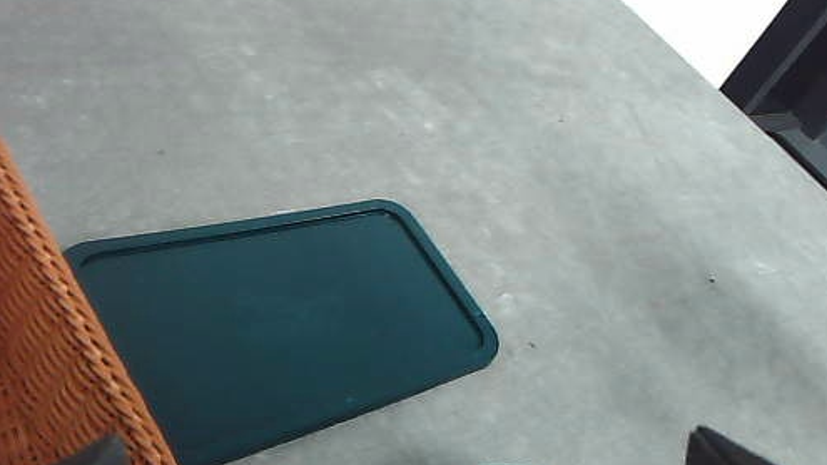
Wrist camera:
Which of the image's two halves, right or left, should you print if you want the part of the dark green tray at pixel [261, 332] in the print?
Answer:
left
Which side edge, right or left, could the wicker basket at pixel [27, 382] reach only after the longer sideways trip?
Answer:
right
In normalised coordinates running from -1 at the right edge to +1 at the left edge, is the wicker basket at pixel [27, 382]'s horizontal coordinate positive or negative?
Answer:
positive
